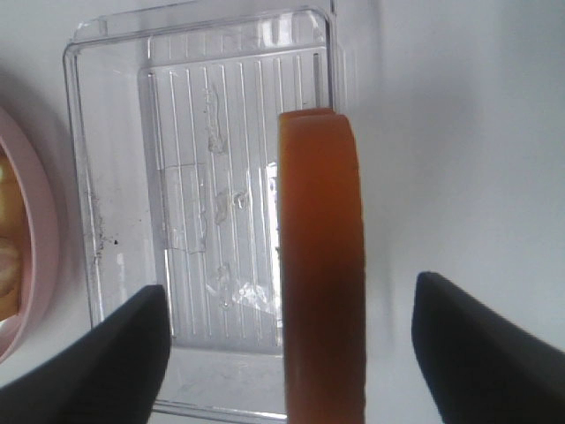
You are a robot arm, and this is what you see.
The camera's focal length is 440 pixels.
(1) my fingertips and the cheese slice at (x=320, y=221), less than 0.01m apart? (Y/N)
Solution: N
